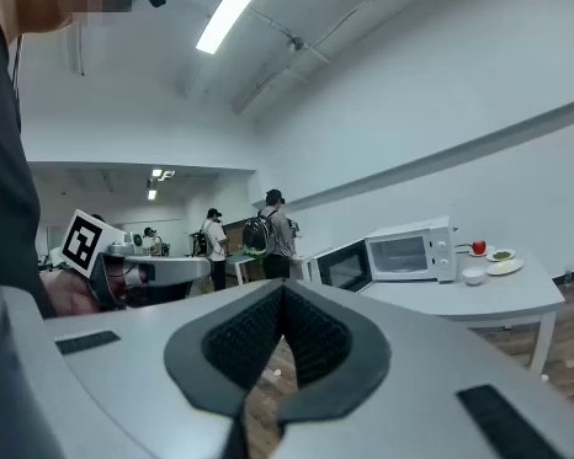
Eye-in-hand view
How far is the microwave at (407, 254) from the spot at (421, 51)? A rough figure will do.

6 feet

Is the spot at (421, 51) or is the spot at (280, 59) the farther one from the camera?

the spot at (280, 59)

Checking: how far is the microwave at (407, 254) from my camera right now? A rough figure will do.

3 feet

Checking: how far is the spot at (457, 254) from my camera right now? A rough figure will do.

3 feet

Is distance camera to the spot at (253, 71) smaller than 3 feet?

no

